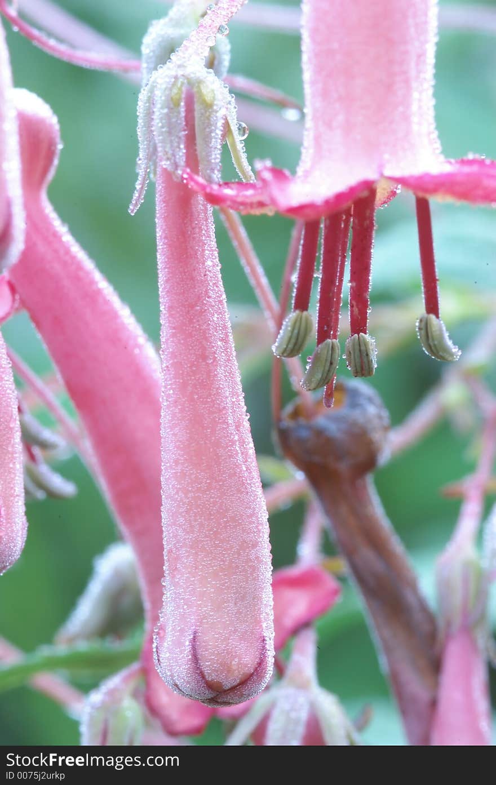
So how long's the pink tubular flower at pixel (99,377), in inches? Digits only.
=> 1.5
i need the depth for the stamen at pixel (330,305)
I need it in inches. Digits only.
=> 3.3
